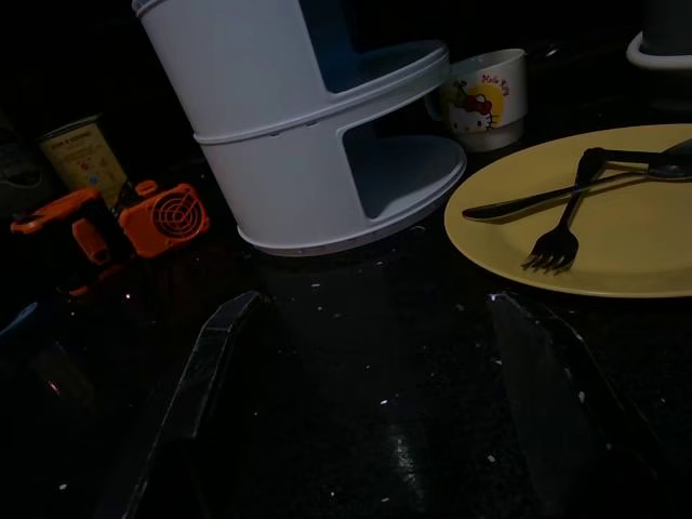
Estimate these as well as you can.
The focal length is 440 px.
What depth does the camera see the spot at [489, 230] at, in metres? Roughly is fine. The spot at [489, 230] sits about 0.30m away.
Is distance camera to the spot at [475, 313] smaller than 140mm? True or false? False
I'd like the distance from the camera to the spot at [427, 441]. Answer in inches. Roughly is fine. It's roughly 8in from the lens.
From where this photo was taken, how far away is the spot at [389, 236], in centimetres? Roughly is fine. Looks like 36cm.
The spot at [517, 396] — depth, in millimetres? 92mm.
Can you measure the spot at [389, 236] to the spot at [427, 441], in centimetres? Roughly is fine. Straight line: 19cm.
